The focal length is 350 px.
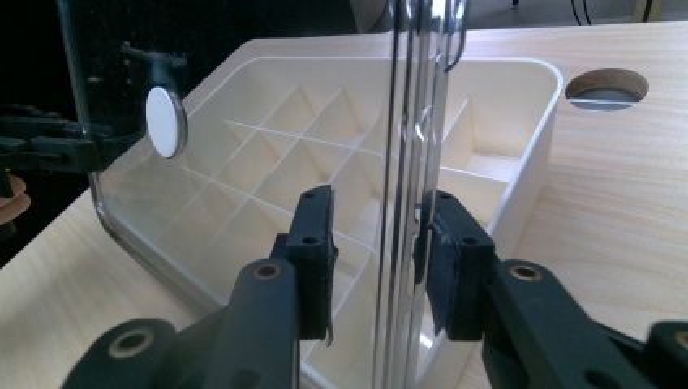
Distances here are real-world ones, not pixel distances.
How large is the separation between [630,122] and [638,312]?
13.3 centimetres

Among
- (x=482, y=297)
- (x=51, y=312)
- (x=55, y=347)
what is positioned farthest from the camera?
(x=51, y=312)

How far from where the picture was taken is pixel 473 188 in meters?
0.205

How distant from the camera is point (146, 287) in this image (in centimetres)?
31.9

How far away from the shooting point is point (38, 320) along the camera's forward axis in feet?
1.168

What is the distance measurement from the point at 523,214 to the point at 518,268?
5.51 inches

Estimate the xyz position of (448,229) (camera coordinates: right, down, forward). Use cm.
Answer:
(2.4, 0.8, 7.9)

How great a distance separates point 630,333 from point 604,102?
0.590 ft

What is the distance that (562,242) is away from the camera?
0.204m

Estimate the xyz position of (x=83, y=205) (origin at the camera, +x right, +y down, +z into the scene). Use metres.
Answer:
(-0.356, 0.015, 0.480)

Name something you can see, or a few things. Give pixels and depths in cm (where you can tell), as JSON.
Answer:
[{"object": "lid", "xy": [245, 98]}, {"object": "box", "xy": [537, 146], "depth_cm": 17.3}]

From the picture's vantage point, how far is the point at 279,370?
0.151 ft

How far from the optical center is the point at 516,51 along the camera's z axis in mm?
324

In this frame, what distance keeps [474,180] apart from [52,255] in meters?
0.491

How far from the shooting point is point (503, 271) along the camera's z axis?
0.070 metres

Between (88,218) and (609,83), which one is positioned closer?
(609,83)

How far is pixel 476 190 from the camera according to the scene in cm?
20.6

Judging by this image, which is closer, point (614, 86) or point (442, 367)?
point (442, 367)
